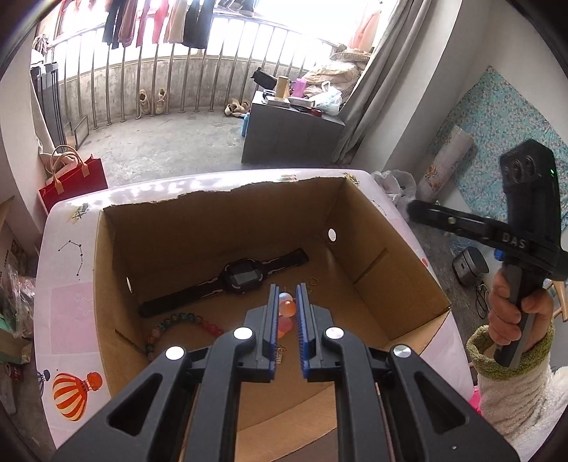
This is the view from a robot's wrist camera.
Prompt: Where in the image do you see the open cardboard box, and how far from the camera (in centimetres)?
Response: (391, 284), 24.0 cm

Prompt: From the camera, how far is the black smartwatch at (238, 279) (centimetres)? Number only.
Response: 24.5

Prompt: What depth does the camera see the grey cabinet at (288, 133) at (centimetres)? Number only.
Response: 109.3

